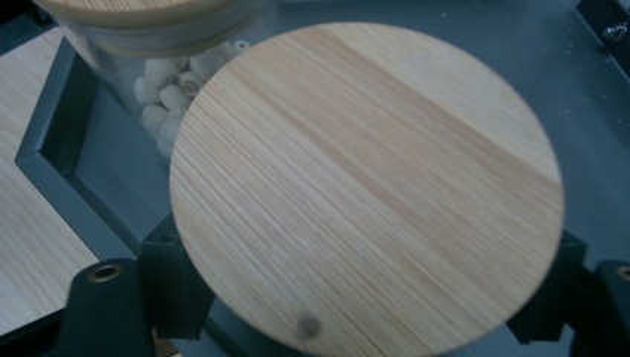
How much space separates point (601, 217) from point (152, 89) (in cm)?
17.8

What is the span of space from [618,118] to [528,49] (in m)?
0.058

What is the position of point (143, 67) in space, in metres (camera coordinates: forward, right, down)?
(0.090, -0.048, -0.031)

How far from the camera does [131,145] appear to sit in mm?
150

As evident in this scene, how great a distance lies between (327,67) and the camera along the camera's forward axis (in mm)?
63

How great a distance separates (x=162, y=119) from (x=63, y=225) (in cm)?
21.2

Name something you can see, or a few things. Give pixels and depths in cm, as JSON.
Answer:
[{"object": "round wooden lid", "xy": [364, 185], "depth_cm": 5.4}]

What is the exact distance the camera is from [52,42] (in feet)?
1.138

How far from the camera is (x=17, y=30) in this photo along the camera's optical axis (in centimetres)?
109.0

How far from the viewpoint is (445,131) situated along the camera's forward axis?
0.187 feet

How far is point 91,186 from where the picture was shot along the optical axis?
139 millimetres

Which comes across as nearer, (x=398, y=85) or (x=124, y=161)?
(x=398, y=85)

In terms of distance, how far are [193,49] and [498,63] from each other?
167mm

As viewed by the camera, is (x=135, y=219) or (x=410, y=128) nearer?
(x=410, y=128)

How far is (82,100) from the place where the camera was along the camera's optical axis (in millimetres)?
152

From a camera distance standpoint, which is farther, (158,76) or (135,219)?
(135,219)

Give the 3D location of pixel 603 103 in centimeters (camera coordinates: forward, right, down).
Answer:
(16.4, 14.8, -3.8)

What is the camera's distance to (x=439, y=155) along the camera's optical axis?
56 millimetres
